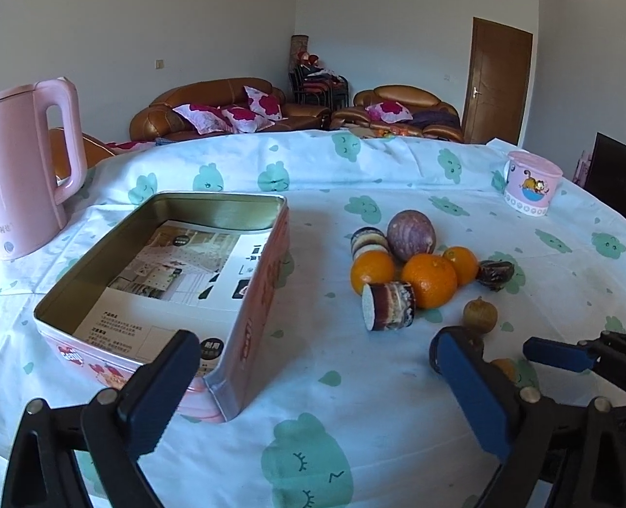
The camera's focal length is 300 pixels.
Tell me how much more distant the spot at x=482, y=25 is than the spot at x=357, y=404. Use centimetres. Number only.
247

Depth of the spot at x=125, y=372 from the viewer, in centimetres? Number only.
12

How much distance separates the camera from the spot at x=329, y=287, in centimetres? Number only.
24

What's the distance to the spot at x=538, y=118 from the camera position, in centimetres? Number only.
274

